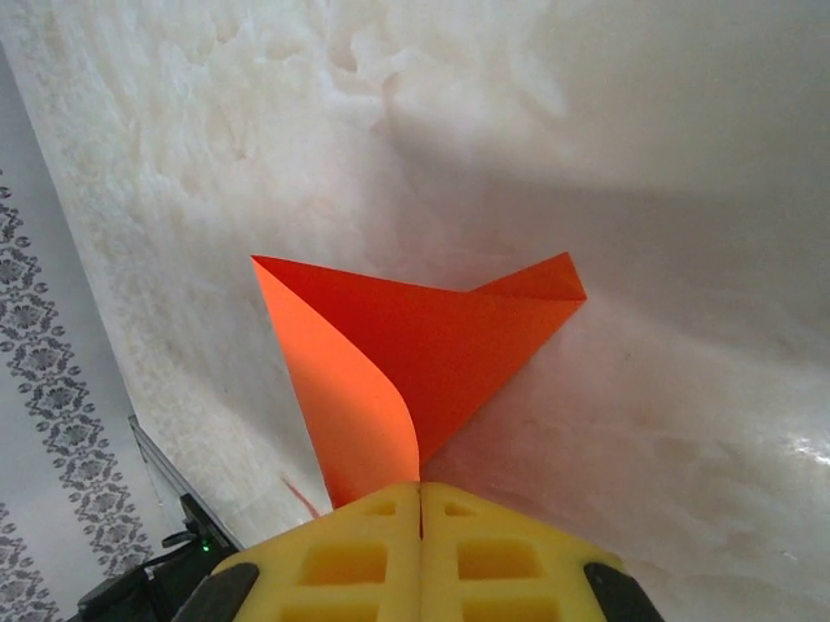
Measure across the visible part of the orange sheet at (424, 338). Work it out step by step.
Real span ≈ 8.3 cm
Edge pixels: (293, 382), (582, 287)
Span in pixels = √((582 - 293)² + (382 - 287)²) = 304 px
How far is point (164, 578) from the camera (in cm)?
48.0
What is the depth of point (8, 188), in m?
0.60
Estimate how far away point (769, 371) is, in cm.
9.4
